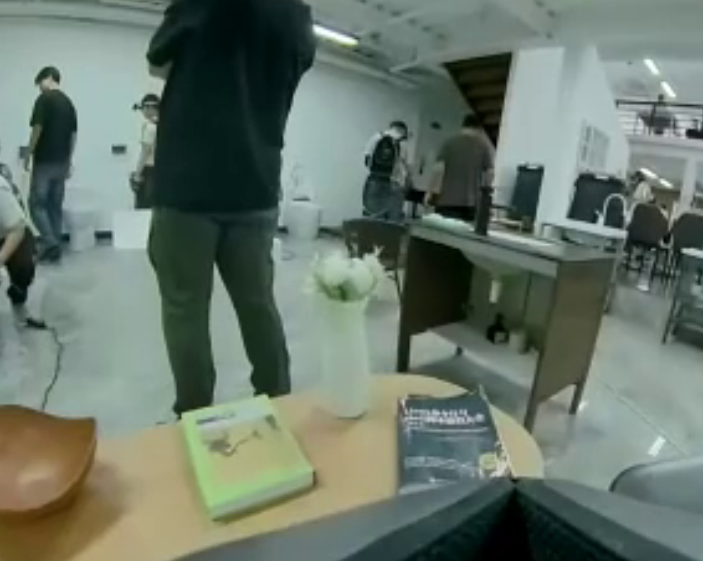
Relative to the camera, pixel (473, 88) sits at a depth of 4.56 m.
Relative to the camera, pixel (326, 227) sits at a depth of 5.61 m.
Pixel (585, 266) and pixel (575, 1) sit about 3.13 m from each other.
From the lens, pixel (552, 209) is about 3.15 m away.
